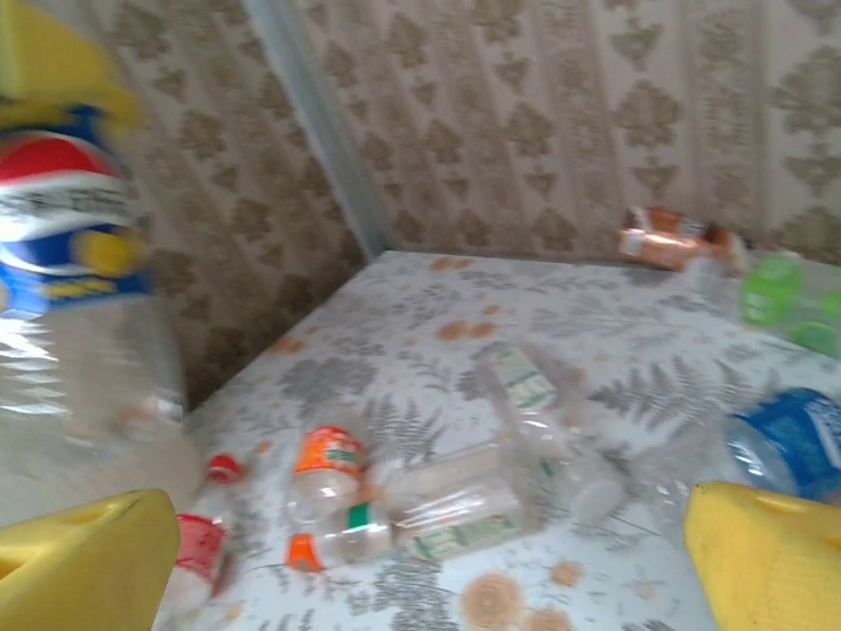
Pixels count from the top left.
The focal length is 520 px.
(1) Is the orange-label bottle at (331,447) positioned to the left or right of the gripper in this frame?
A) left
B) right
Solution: A) left
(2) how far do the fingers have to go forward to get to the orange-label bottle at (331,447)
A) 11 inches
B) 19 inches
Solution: A) 11 inches
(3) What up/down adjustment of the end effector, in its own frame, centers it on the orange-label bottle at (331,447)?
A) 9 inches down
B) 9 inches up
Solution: A) 9 inches down
